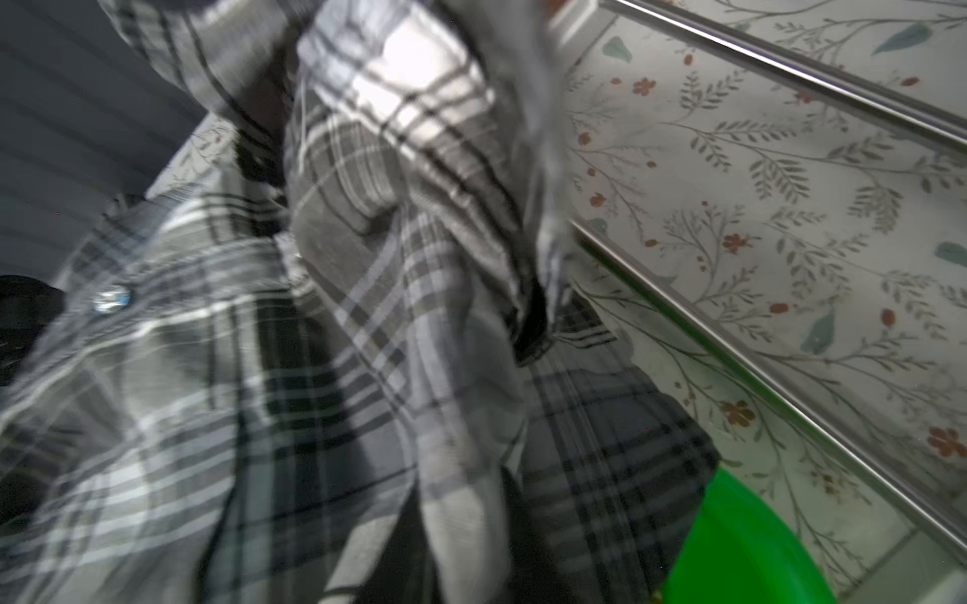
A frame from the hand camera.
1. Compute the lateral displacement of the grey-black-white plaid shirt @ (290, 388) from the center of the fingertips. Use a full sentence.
The lateral offset of the grey-black-white plaid shirt @ (290, 388) from the gripper fingertips is 0.066 m left.
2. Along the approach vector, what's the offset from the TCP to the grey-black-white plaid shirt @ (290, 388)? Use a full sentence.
In the pointing direction, the distance still to close between the jaws and the grey-black-white plaid shirt @ (290, 388) is 0.033 m.
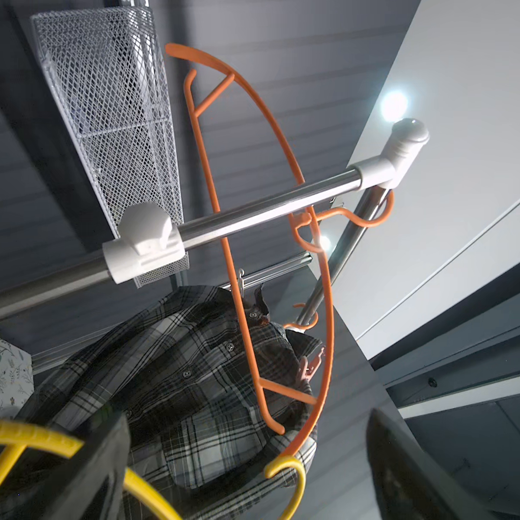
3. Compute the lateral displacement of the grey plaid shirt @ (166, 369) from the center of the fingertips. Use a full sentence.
The lateral offset of the grey plaid shirt @ (166, 369) from the gripper fingertips is 0.129 m left.
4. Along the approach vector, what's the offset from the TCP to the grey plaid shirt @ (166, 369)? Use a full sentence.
In the pointing direction, the distance still to close between the jaws and the grey plaid shirt @ (166, 369) is 0.287 m.
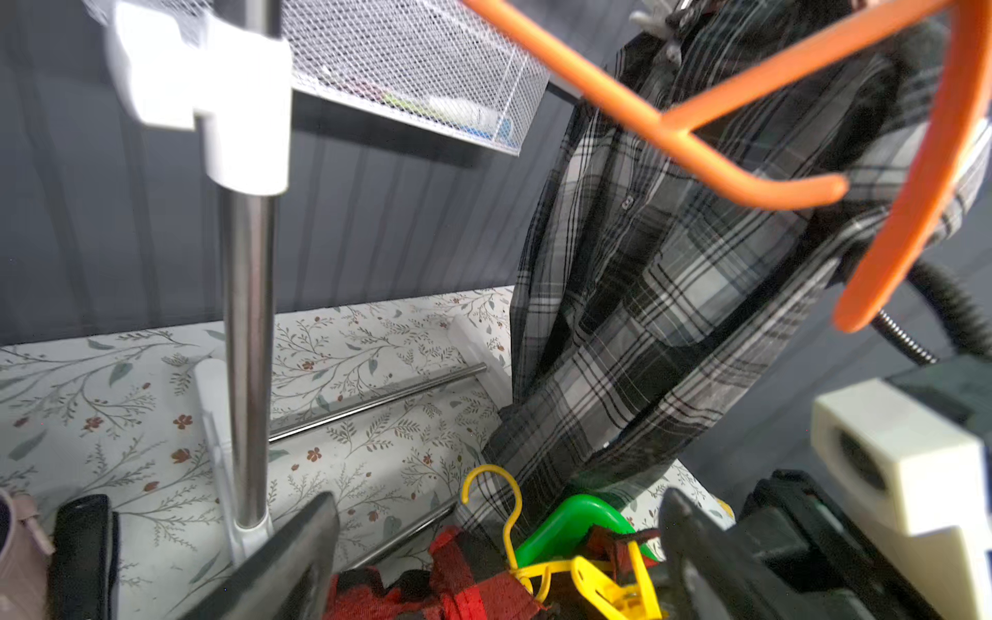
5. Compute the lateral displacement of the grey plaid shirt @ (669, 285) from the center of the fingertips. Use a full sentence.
The lateral offset of the grey plaid shirt @ (669, 285) from the gripper fingertips is 0.136 m right.
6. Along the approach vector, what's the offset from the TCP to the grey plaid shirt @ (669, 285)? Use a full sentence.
In the pointing direction, the distance still to close between the jaws and the grey plaid shirt @ (669, 285) is 0.188 m.
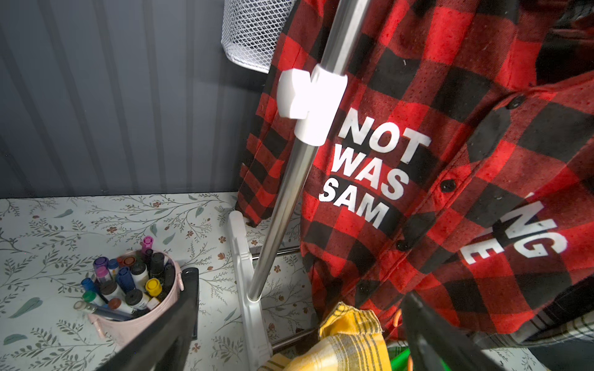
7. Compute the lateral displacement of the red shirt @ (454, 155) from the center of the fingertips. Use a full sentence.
The lateral offset of the red shirt @ (454, 155) from the gripper fingertips is 0.158 m right.
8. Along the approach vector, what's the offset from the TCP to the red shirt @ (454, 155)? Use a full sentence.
In the pointing direction, the distance still to close between the jaws and the red shirt @ (454, 155) is 0.135 m.
